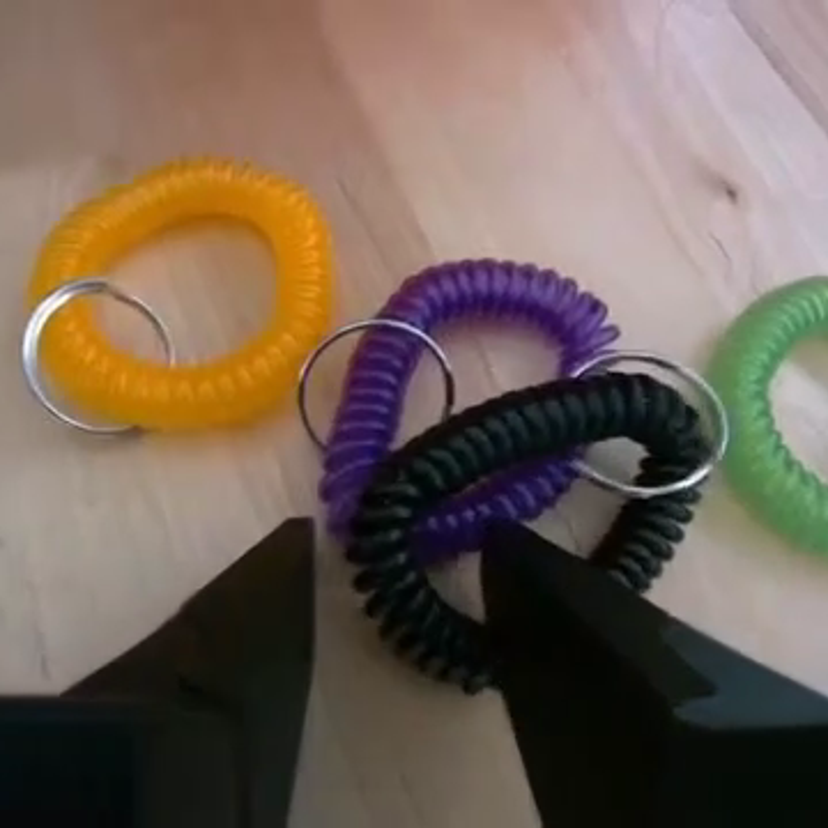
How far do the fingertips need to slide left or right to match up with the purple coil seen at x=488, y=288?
0.020 m right
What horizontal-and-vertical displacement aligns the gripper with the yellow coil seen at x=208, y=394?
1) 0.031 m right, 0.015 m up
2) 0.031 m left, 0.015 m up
2) 0.031 m left, 0.015 m up
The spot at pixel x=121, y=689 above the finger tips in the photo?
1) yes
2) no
2) no
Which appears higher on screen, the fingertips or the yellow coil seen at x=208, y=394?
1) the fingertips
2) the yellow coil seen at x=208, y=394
2) the yellow coil seen at x=208, y=394
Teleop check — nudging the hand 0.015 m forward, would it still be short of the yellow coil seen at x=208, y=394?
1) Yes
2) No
1) Yes
